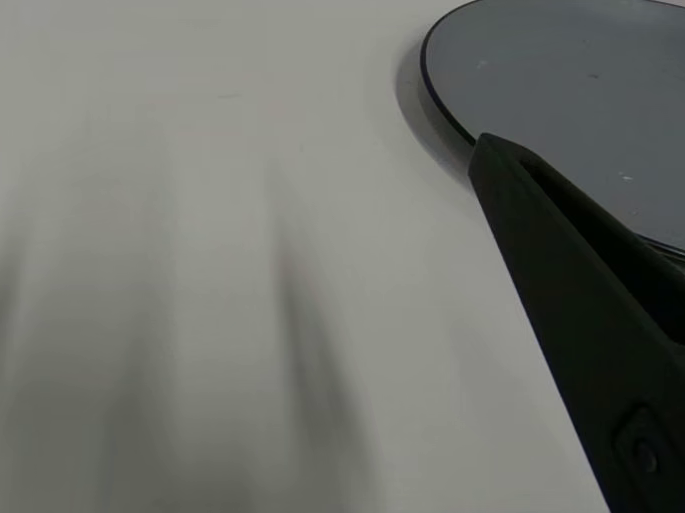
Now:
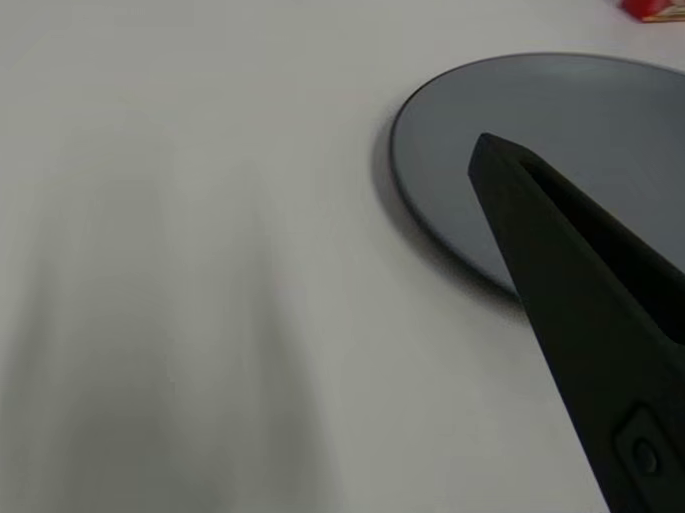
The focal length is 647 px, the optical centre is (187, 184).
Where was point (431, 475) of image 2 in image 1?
[462, 385]
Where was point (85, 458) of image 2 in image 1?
[53, 335]
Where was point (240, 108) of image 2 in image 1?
[256, 20]
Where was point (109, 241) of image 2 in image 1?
[102, 126]
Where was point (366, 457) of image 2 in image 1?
[386, 361]
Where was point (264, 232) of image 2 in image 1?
[277, 133]
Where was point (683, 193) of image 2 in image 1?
out of view
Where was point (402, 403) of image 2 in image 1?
[428, 310]
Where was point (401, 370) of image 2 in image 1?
[428, 277]
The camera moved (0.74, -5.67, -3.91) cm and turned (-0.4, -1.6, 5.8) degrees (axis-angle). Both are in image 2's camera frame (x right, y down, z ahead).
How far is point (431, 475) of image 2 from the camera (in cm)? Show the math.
In image 1: (462, 385)
Lens distortion: small
With the camera's turn undone = (462, 385) rotated by (0.4, 1.6, -5.8) degrees = (502, 353)
Disparity in y = 353 - 475 = -122 px
Pixels from centre = 353 - 184 = 169 px
Depth = (focal length · move down - pixels from centre · move ahead) / disparity = (647 · (-5.67) - 169 · (-3.91)) / (-122) = (-3668.49 - (-660.79)) / (-122) = -3007.7 / (-122) = 24.7 cm
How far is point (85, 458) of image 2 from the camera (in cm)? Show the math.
In image 1: (53, 335)
Lens distortion: small
With the camera's turn undone = (53, 335) rotated by (0.4, 1.6, -5.8) degrees = (87, 341)
Disparity in y = 341 - 458 = -117 px
Pixels from centre = 341 - 184 = 157 px
Depth = (focal length · move down - pixels from centre · move ahead) / disparity = (647 · (-5.67) - 157 · (-3.91)) / (-117) = (-3668.49 - (-613.87)) / (-117) = -3054.62 / (-117) = 26.1 cm
